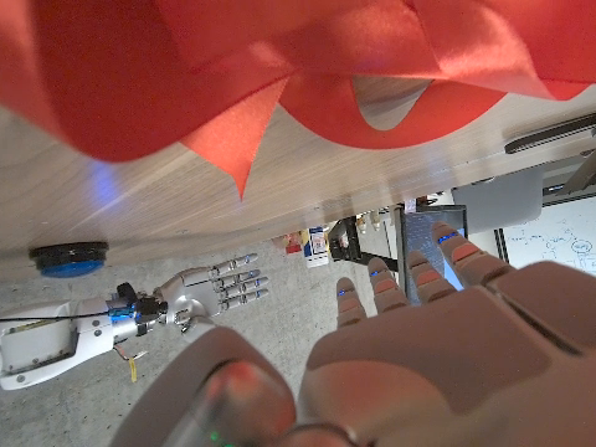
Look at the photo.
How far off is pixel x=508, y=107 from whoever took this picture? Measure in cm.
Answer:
21.1 cm.
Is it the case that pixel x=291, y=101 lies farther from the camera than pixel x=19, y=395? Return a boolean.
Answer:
False
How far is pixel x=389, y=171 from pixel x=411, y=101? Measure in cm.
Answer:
18.1 cm.
